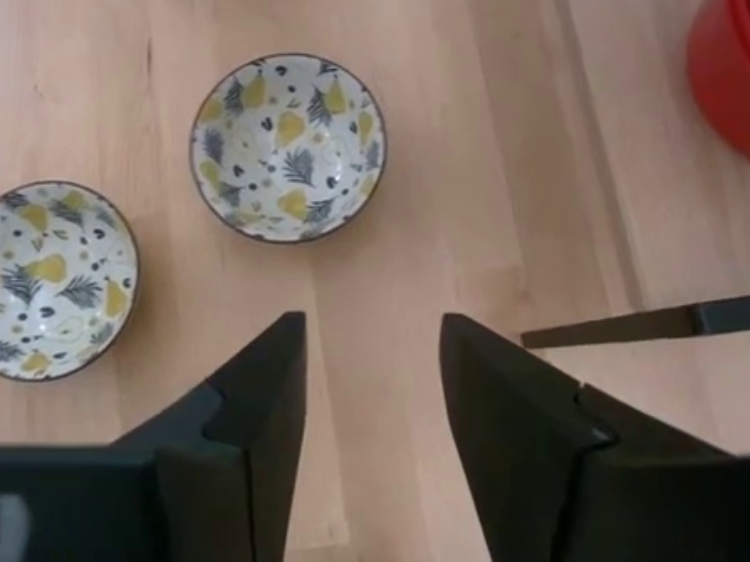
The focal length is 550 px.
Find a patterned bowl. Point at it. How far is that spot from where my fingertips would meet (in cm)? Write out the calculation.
Where the fingertips would meet: at (370, 355), depth ~ 10.9 cm
Patterned bowl: at (291, 126), depth ~ 38.3 cm
Forward = object depth - fingertip depth = 38.3 - 10.9 = 27.4 cm
Right of the fingertips ~ -2.9 cm
Down from the fingertips ~ -11.4 cm
Straight-line distance = sqrt(forward**2 + right**2 + down**2) = sqrt(27.4**2 + (-2.9)**2 + (-11.4)**2) = 29.8 cm
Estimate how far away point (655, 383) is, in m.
0.35
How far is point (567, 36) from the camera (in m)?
0.24
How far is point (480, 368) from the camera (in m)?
0.08
